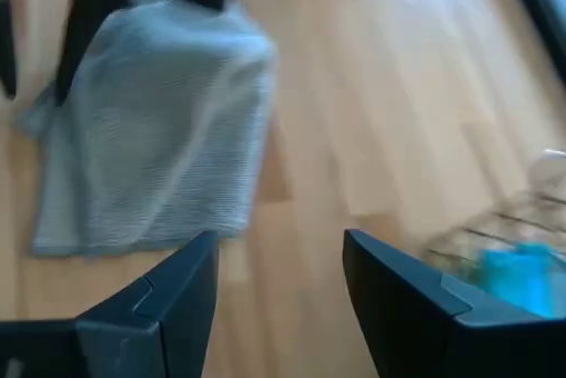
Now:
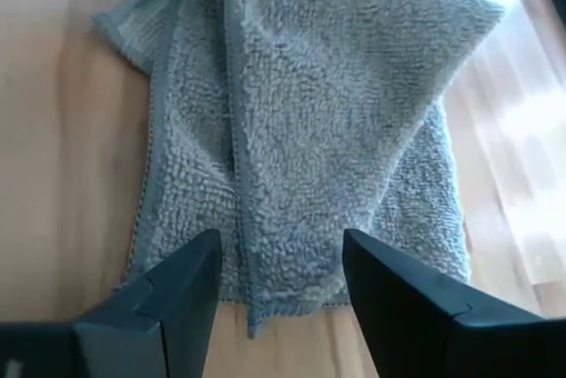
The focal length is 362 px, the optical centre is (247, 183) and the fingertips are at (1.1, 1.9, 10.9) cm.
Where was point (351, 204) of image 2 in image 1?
[149, 196]
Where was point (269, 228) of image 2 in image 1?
[97, 214]
